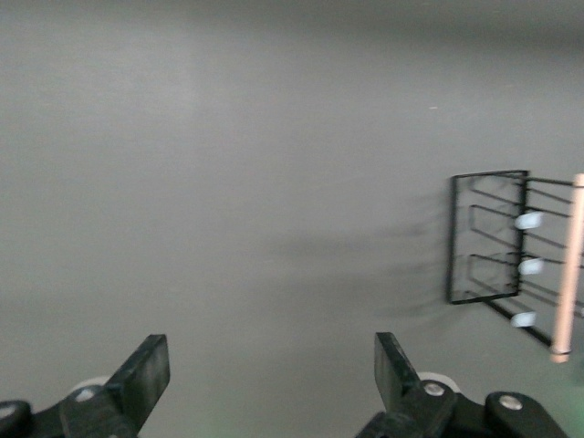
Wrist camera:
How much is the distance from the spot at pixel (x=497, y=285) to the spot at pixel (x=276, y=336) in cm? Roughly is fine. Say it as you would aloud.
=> Forty-one centimetres.
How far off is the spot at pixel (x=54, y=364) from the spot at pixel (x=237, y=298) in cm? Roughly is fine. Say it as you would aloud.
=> Thirty-one centimetres.
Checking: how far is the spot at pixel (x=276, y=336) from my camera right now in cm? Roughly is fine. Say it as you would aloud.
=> Sixty centimetres.
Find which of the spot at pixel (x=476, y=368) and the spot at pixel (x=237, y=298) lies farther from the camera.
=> The spot at pixel (x=476, y=368).
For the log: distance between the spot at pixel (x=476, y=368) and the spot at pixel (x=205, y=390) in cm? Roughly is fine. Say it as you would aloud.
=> Fifty centimetres.
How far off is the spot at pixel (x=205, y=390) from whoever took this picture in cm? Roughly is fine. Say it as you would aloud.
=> Sixty centimetres.
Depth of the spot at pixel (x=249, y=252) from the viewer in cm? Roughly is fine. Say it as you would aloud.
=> Fifty-seven centimetres.
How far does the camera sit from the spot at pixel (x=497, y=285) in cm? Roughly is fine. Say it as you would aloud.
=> Sixty-three centimetres.
